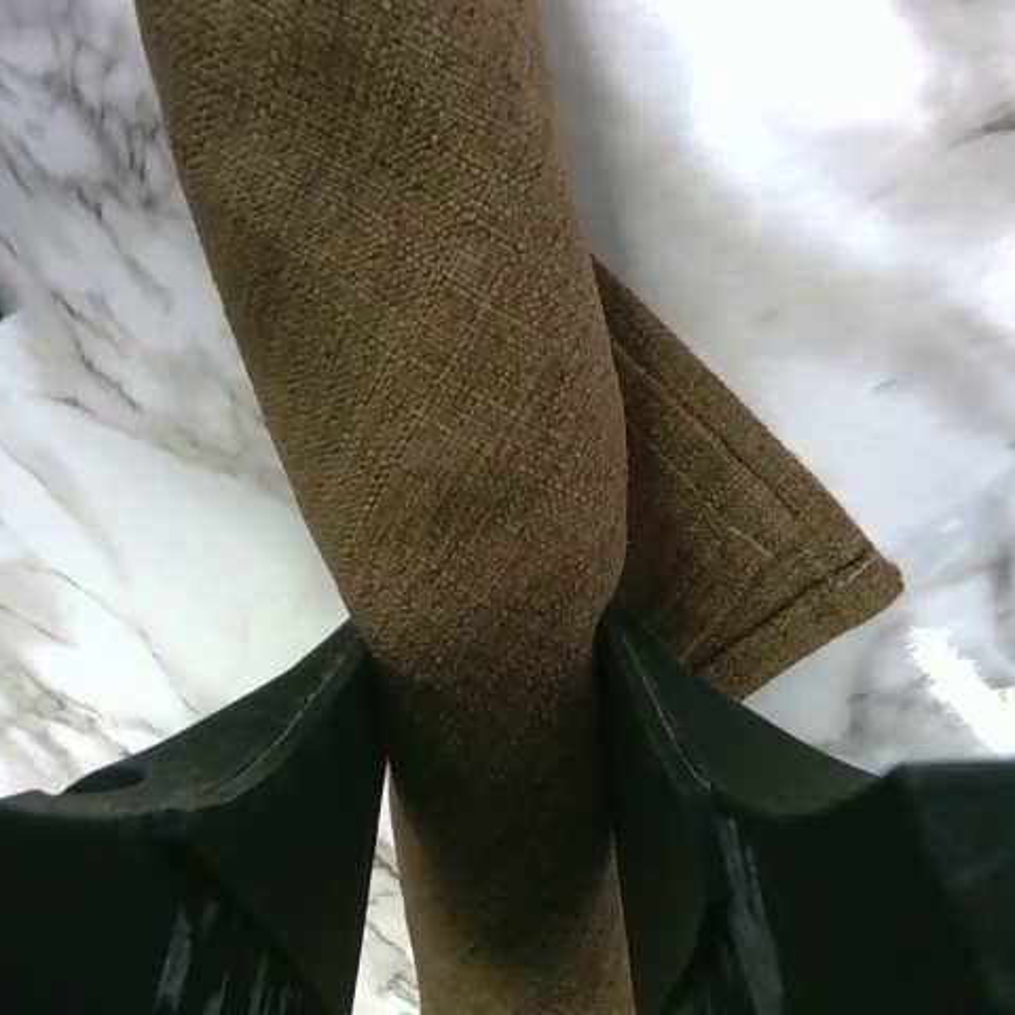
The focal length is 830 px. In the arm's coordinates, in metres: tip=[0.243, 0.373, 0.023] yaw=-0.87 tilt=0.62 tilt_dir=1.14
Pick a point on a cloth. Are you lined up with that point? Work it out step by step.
Cloth: pixel (512, 455)
Where the gripper would land if it went straight down: (496, 621)
Error right in the picture ≈ 0.012 m
Error up in the picture ≈ 0.037 m
Picture right, in the arm's axes = (cos(yaw), sin(yaw)) = (cos(-0.87), sin(-0.87)) = (0.645, -0.764)
Picture up, in the arm's axes = (-sin(yaw), cos(yaw)) = (0.764, 0.645)
Move = error right × picture right + error up × picture up = 0.012 × (0.645, -0.764) + 0.037 × (0.764, 0.645) = (0.036, 0.015) m
New position = tip + move = (0.243, 0.373) + (0.036, 0.015) = (0.279, 0.388) m
Length of the move = √(0.036² + 0.015²) = 0.039 m
Lined up (within 0.02 m)? 0.039 ≥ 0.02, so no
